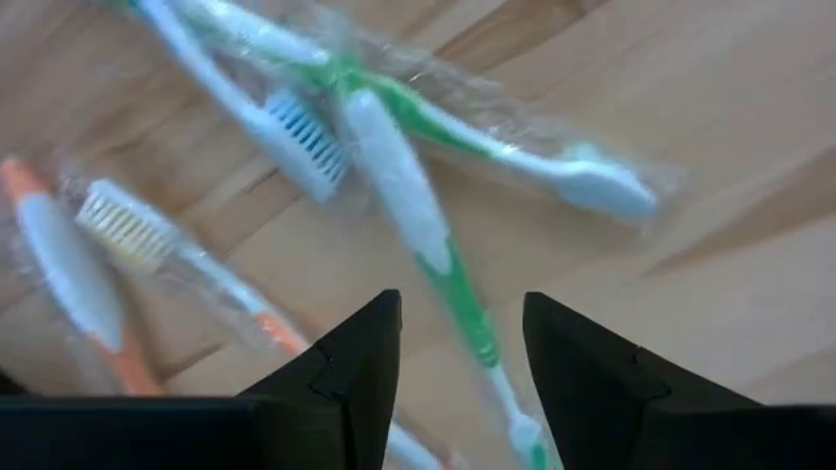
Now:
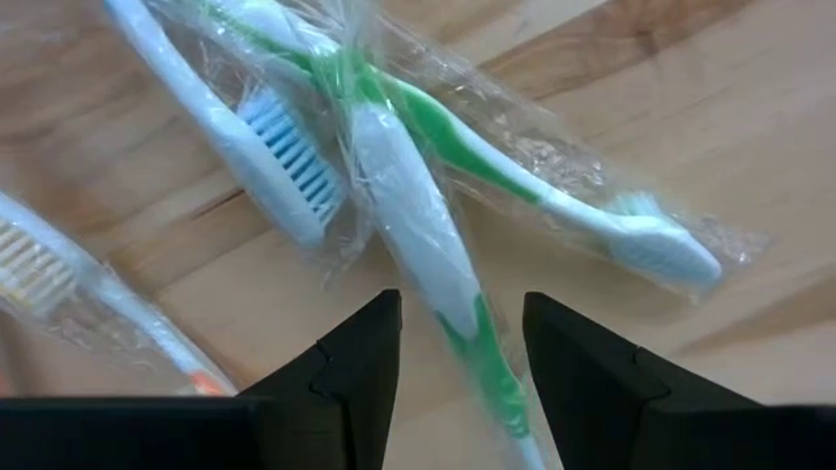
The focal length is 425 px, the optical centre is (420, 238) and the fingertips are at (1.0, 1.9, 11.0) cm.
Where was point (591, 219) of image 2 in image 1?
[536, 168]
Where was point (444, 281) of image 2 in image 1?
[420, 226]
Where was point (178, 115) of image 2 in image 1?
[225, 117]
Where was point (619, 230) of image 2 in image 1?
[559, 175]
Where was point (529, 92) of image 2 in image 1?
[480, 63]
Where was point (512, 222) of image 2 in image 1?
[476, 175]
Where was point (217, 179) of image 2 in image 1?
[259, 160]
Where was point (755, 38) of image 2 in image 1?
out of view
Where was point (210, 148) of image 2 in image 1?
[247, 135]
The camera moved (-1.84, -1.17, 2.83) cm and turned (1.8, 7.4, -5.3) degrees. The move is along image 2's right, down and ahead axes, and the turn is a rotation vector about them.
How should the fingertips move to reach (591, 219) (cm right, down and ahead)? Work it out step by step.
Match in image 1: (536, 168)
Lens distortion: small
Without the rotation = (536, 168) rotated by (-1.8, -7.4, 5.3) degrees = (484, 192)
Shift in x = 484 - 591 = -107 px
Pixels from centre = 484 - 420 = 64 px
Depth = (focal length * move right - pixels from centre * move ahead) / shift = (425 * (-1.84) - 64 * 2.83) / (-107) = (-782 - 181.12) / (-107) = -963.12 / (-107) = 9.0 cm
Right of the camera = (x - centre x) * depth / focal length = (591 - 420) * 9.0 / 425 = 3.6 cm
Down from the camera = (y - centre y) * depth / focal length = (219 - 238) * 9.0 / 425 = -0.4 cm
From the fingertips = (right, down, depth) - fingertips = (3.6, -0.4, 9.0) - (1.0, 1.9, 11.0) = (2.6, -2.3, -2.0) cm
Would the fingertips close on that exact spot? no
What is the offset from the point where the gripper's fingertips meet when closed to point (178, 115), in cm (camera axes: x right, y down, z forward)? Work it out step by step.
Match in image 1: (225, 117)
Lens distortion: small
Without the rotation = (225, 117) rotated by (-1.8, -7.4, 5.3) degrees = (169, 102)
Shift in y = 102 - 115 = -13 px
Pixels from centre = 102 - 238 = -136 px
Depth = (focal length * move down - pixels from centre * move ahead) / shift = (425 * (-1.17) - (-136) * 2.83) / (-13) = (-497.25 - (-384.88)) / (-13) = -112.37 / (-13) = 8.6 cm
Right of the camera = (x - centre x) * depth / focal length = (178 - 420) * 8.6 / 425 = -4.9 cm
Down from the camera = (y - centre y) * depth / focal length = (115 - 238) * 8.6 / 425 = -2.5 cm
From the fingertips = (right, down, depth) - fingertips = (-4.9, -2.5, 8.6) - (1.0, 1.9, 11.0) = (-5.9, -4.4, -2.4) cm
Would the fingertips close on that exact spot? no
